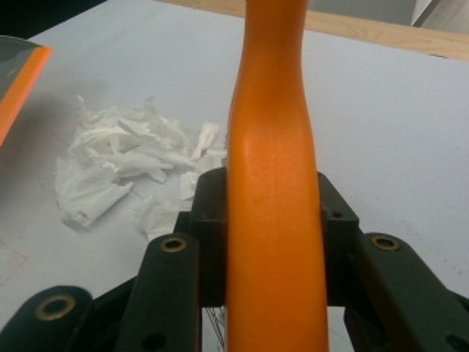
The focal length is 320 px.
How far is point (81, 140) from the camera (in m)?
0.261
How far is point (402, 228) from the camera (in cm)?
20.4
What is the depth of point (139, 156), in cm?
25.6
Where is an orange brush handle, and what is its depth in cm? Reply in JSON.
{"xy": [276, 298], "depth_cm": 6.9}
